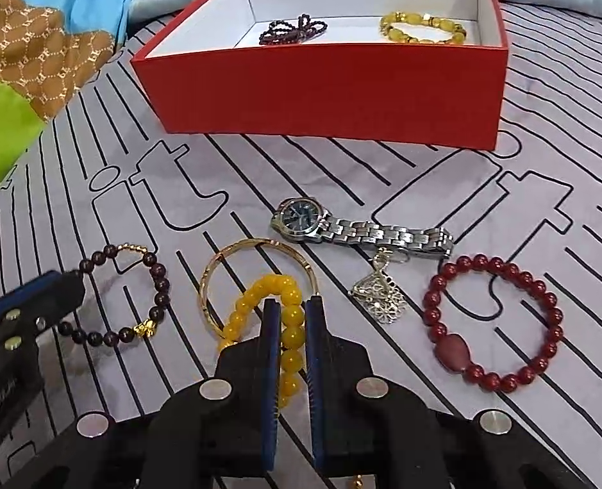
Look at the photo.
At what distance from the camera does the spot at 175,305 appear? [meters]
It's about 0.193m away.

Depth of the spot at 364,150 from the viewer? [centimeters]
The spot at 364,150 sits about 22.3cm away.

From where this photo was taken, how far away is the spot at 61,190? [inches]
Looks like 10.6in.

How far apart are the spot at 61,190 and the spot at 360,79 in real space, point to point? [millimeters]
It comes to 236mm.

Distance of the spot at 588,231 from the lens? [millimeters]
The camera is 162mm from the spot at 588,231.

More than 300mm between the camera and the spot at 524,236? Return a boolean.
False

